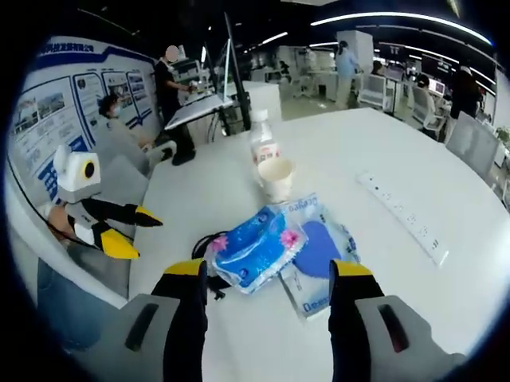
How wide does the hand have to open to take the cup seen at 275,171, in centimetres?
Just about 5.4 cm.

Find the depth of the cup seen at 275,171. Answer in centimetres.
Looks like 31.0 cm.

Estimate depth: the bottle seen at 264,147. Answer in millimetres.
Around 321 mm.

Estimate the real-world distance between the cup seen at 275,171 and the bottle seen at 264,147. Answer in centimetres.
I'd say 5.2 cm.

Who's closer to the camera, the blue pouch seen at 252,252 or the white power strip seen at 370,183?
Should be the blue pouch.

